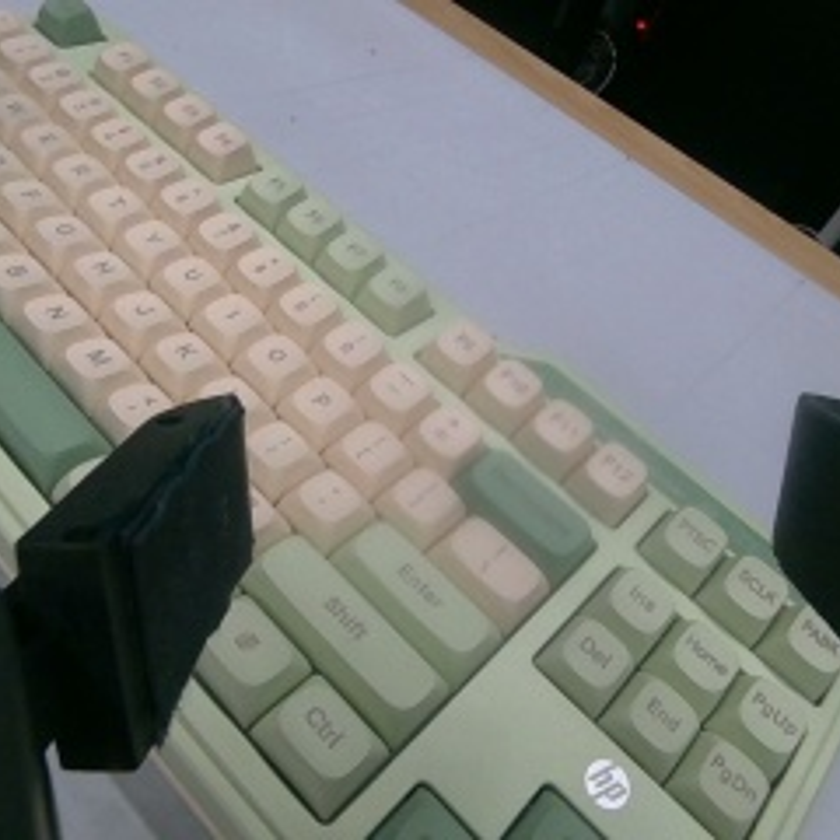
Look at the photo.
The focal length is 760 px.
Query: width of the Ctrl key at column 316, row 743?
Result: About 2.1 centimetres, judging by the image.
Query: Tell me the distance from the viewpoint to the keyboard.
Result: It's 17.4 centimetres away.
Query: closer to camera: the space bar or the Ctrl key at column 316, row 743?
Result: Closer: the Ctrl key
